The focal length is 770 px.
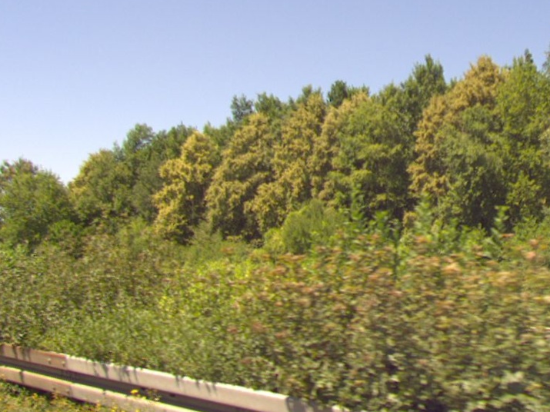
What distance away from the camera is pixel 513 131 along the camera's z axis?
41.0 meters

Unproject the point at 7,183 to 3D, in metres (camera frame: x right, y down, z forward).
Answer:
(-24.45, -1.94, 76.11)

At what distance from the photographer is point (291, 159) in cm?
5500

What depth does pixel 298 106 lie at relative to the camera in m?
61.0

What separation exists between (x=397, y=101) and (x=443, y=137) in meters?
9.22

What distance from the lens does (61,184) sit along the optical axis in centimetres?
7241

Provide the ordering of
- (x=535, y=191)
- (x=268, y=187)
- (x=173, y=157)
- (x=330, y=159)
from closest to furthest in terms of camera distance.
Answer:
(x=535, y=191), (x=330, y=159), (x=268, y=187), (x=173, y=157)

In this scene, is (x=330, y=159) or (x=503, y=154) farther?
(x=330, y=159)

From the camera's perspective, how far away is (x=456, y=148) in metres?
40.4

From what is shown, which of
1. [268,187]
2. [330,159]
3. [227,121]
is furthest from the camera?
[227,121]

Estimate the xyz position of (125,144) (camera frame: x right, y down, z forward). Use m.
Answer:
(-14.50, -5.88, 79.21)

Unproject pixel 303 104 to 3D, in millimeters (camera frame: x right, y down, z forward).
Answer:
(2329, -7625, 59761)

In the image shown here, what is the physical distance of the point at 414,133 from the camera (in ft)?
146

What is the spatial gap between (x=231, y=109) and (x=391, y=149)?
2114 cm

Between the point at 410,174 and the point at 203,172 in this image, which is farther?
the point at 203,172

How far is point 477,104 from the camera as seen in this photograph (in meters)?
42.9

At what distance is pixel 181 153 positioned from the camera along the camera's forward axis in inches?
2900

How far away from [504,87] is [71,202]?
43.4m

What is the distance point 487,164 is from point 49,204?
42.4 m

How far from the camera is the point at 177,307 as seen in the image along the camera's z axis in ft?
21.4

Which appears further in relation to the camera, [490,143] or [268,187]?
[268,187]

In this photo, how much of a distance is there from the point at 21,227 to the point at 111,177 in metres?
8.82

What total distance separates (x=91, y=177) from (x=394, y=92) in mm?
33008
